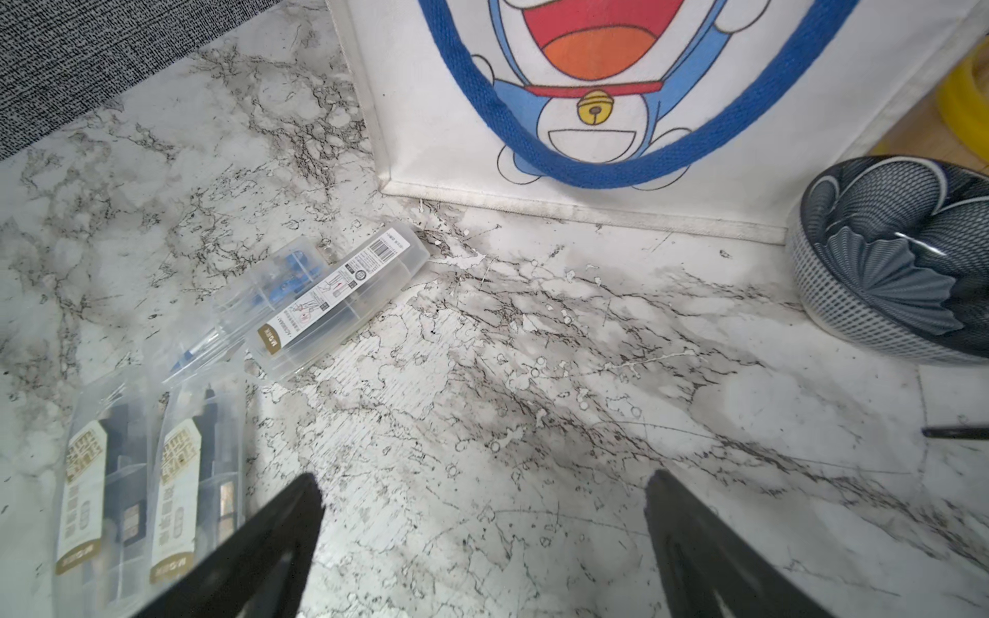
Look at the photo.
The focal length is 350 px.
[request] side-to-side offset of the canvas bag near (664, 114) from fingertips
[reply] 9.9 centimetres to the right to line up with the canvas bag.
[request] side-to-side offset of the dark patterned bowl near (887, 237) from fingertips
[reply] 24.3 centimetres to the right to line up with the dark patterned bowl.
[request] side-to-side offset of the white label near (369, 260) from fingertips
[reply] 8.2 centimetres to the left to line up with the white label near (369, 260).
[request] How far is the canvas bag in front of your fingers, counting only the direction they point?
[reply] Around 15.1 centimetres forward.
[request] Distance the end effector must still advance to come level with the white label near (369, 260)?
[reply] Around 16.7 centimetres forward.
[request] Tool tip moves 28 centimetres along its heading. Still short of the dark patterned bowl afterwards? Yes or no?
[reply] no
